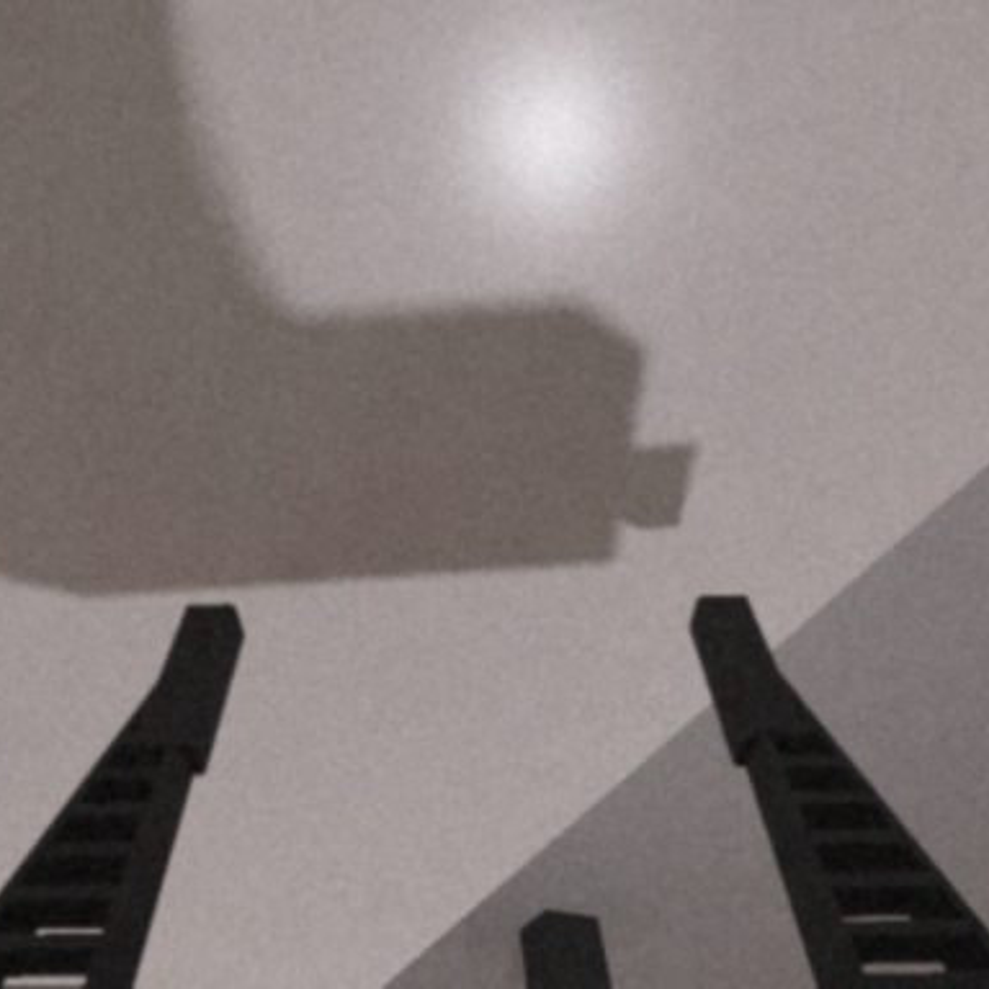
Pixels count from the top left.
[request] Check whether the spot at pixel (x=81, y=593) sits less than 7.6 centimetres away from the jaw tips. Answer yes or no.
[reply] No
